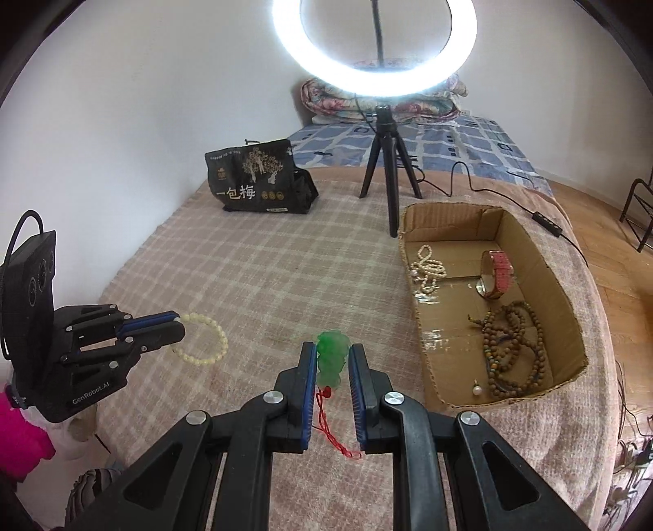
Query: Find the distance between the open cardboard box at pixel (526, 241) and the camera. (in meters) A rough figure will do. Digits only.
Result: 0.25
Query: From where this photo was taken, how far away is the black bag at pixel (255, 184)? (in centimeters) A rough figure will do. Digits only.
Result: 45
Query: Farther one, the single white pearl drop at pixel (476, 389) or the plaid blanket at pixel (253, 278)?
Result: plaid blanket
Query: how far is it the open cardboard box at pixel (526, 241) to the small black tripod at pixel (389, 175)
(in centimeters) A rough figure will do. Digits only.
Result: 22
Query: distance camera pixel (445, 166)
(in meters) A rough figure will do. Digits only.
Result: 0.56
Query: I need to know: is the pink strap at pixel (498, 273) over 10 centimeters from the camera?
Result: yes
